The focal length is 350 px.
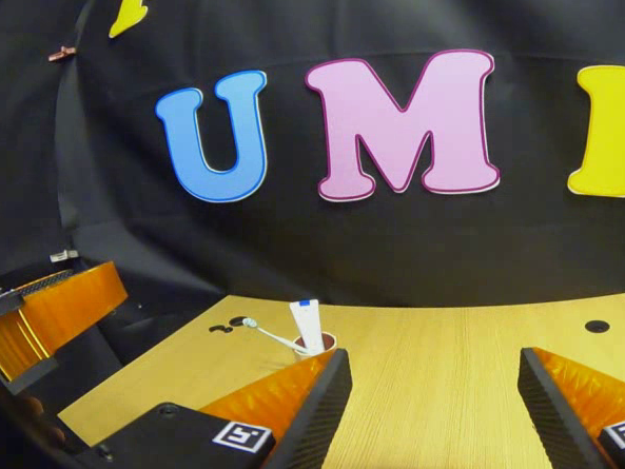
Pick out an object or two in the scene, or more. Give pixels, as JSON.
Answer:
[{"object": "toothpaste", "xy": [306, 324]}]

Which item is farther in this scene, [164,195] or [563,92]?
[164,195]

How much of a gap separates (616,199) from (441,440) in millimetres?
592

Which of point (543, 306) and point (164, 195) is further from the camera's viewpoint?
point (164, 195)

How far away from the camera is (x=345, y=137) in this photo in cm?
61.7

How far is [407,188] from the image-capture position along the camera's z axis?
62.0cm

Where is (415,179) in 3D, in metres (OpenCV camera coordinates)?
(0.192, -0.117, 0.606)

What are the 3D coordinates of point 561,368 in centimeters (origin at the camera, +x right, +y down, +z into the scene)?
(8.9, 6.4, 9.6)

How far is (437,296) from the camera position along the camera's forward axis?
71.3 cm

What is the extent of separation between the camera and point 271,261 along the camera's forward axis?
83.6 cm

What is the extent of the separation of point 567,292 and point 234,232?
801mm

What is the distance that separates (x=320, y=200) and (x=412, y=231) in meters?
0.20

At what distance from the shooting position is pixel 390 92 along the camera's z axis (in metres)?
0.55

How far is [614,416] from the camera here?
0.06 m

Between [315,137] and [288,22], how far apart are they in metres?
0.28

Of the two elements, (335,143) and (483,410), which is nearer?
(483,410)

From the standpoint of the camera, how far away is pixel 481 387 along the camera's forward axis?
46.6 centimetres

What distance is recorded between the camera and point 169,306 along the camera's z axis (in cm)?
103.5
